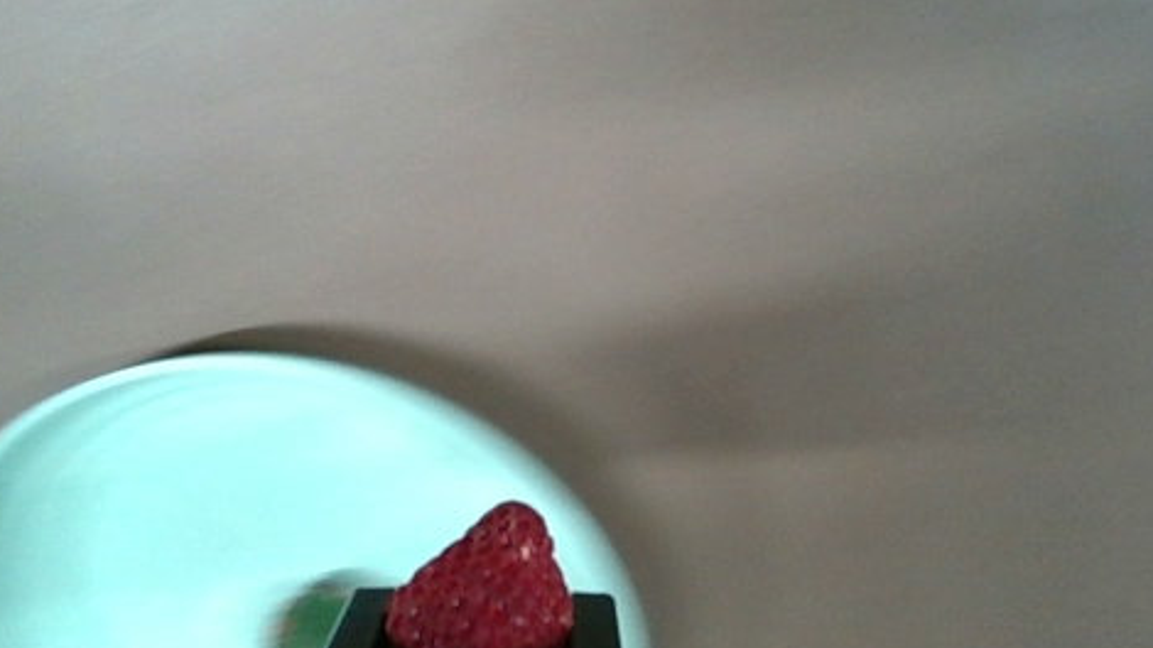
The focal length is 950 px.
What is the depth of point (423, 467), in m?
0.259
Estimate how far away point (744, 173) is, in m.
0.232
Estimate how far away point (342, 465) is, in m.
0.260
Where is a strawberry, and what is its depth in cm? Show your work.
Position in the image: (479, 624)
Edges: (386, 629), (570, 629)
Span in the image = 570 - 386 = 184 px
True span ≈ 2.8 cm
Distance = focal length * true span / span in the image = 950 * 2.8 / 184 = 14.5 cm
